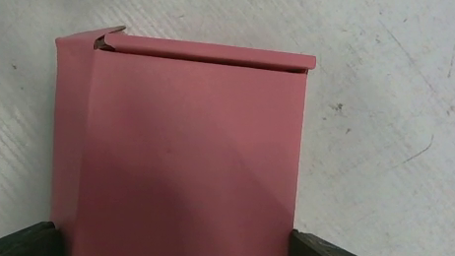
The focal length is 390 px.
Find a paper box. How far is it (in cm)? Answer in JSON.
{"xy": [177, 133], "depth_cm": 14.5}
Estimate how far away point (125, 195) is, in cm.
14.3
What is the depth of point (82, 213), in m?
0.141
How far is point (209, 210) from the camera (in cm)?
14.7
